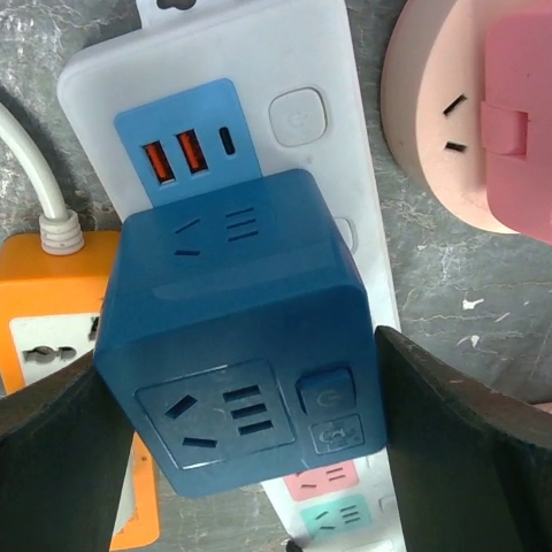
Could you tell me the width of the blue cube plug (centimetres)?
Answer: around 5.8 cm
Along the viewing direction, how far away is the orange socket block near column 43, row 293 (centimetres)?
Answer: around 15.7 cm
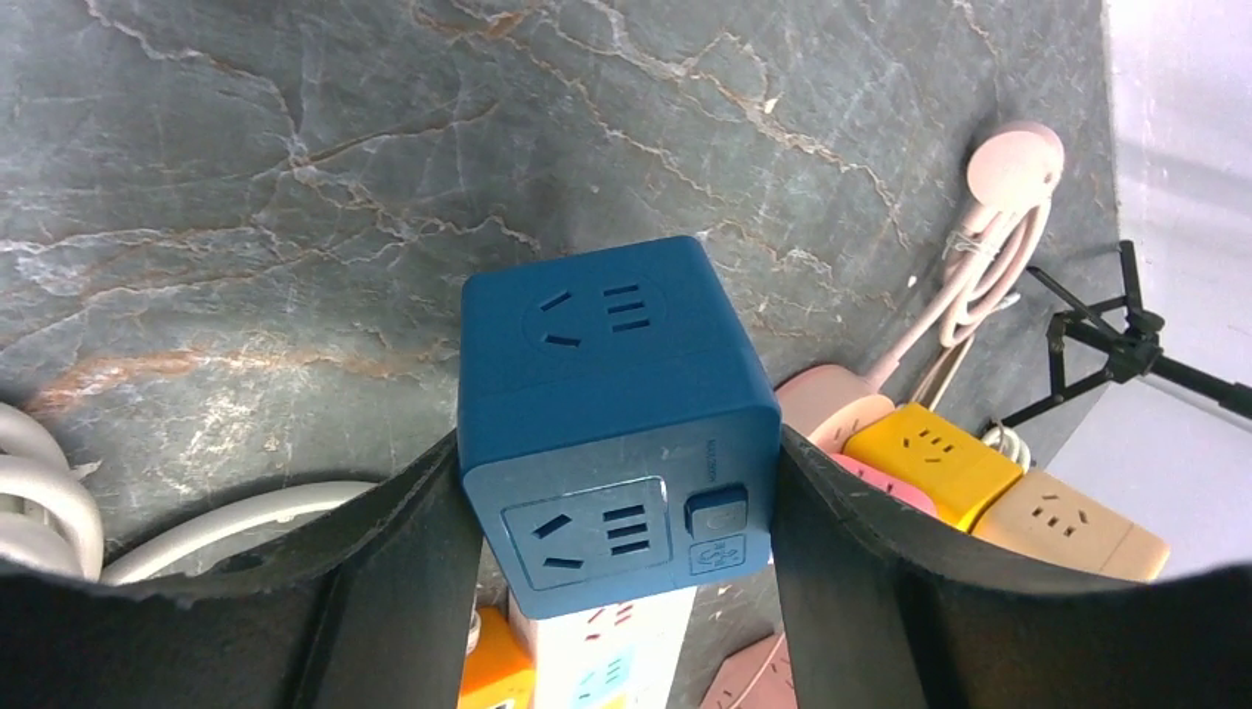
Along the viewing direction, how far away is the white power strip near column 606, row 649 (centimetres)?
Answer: around 25.7 cm
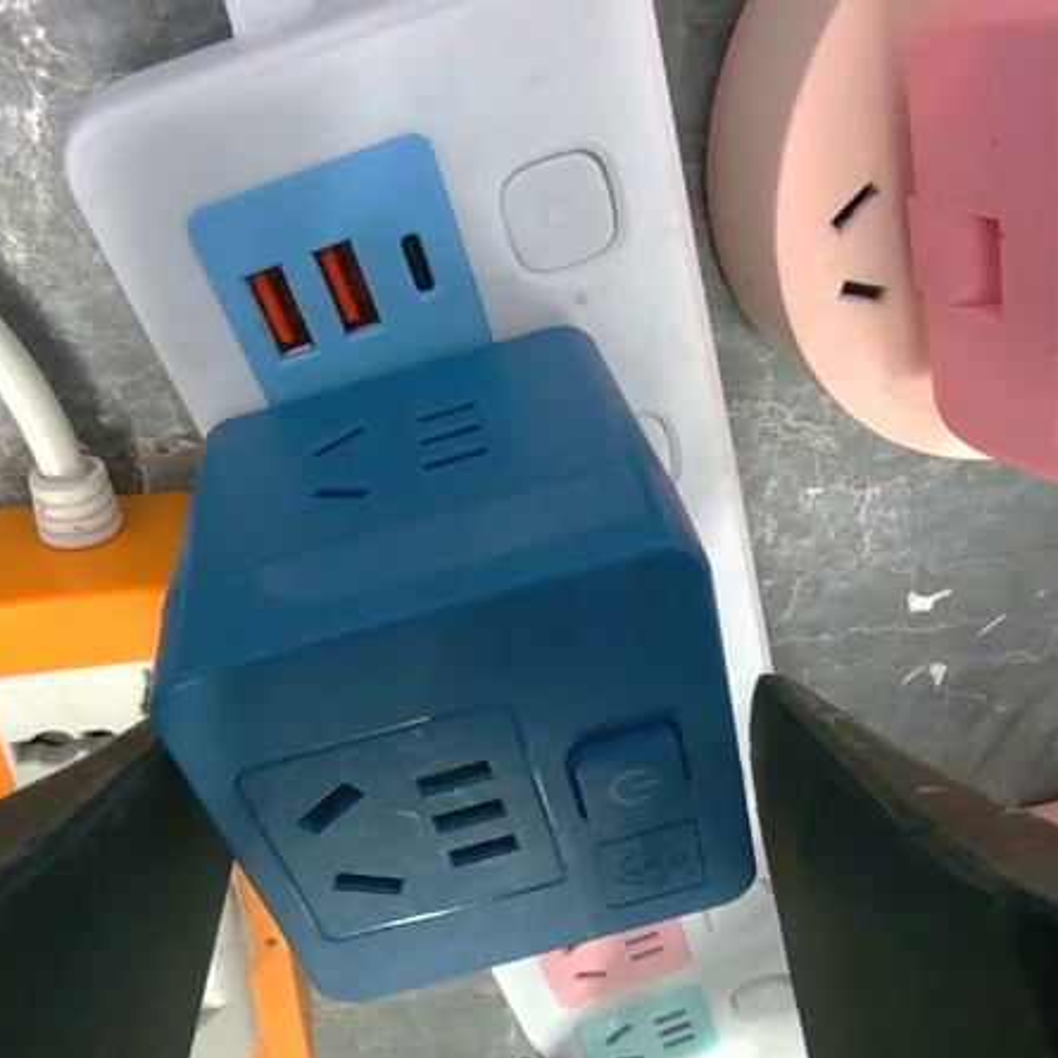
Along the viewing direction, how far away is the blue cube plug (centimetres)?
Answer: around 11.1 cm
